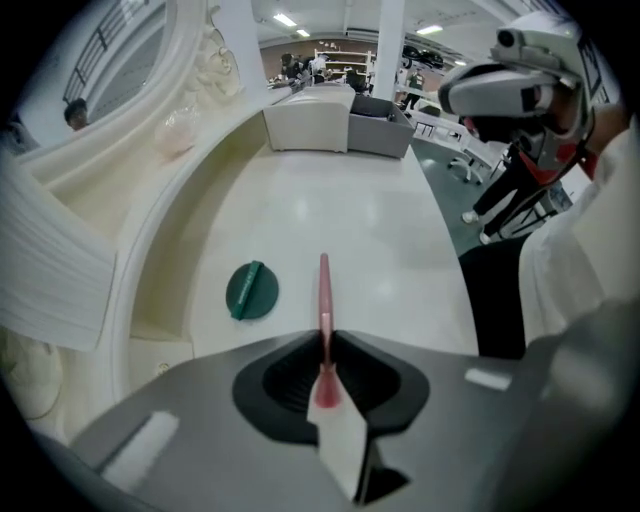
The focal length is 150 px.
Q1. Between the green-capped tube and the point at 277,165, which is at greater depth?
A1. I can't find the green-capped tube in this picture.

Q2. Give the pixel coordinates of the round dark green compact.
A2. 252,291

